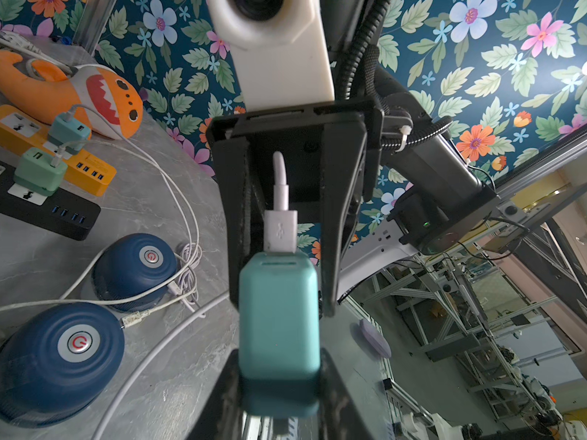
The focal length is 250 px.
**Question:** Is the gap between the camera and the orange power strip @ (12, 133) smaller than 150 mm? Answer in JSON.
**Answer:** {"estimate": false}

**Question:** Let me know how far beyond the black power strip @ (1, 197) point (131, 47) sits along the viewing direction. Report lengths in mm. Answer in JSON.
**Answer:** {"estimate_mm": 346}

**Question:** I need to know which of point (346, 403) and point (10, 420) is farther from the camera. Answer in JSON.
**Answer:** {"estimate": "point (10, 420)"}

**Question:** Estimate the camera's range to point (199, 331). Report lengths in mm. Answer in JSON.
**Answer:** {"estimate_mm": 423}

